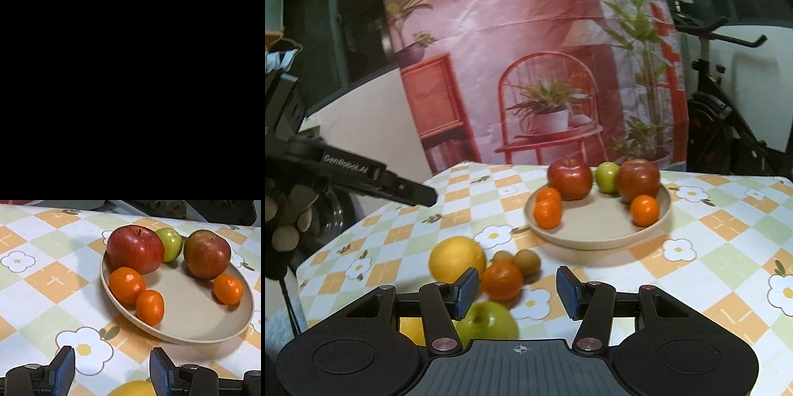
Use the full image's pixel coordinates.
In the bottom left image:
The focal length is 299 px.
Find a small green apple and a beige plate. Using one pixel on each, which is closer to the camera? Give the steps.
Small green apple: at (170, 244), depth ~ 37.9 cm
Beige plate: at (200, 328), depth ~ 32.4 cm
Comparison: 32.4 < 37.9
Answer: beige plate
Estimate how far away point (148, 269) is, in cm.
34.2
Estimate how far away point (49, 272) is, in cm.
35.4
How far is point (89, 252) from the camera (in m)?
0.398
